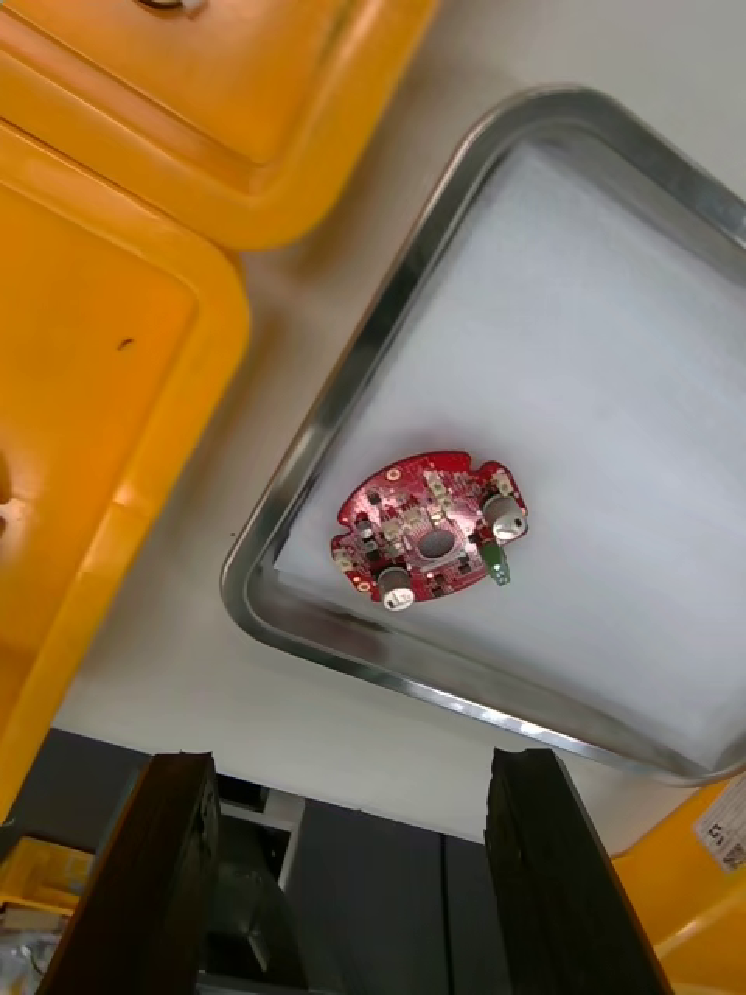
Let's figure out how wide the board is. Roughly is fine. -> 0.09 meters
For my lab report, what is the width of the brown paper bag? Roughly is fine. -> I can't tell, because I don't see any brown paper bag.
